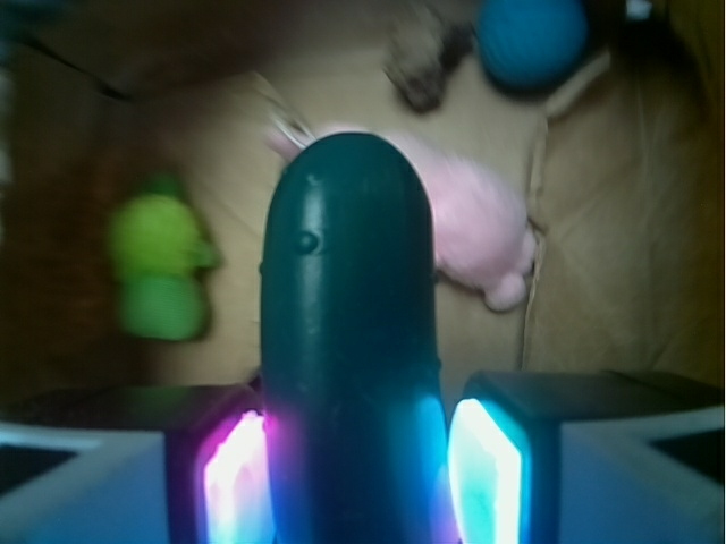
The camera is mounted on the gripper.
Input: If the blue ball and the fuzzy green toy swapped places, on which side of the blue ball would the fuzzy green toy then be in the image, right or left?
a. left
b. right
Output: b
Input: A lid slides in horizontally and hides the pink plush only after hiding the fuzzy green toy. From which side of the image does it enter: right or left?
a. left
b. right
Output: a
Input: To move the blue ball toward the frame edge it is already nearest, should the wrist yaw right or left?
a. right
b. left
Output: b
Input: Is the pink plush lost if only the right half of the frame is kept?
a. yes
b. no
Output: b
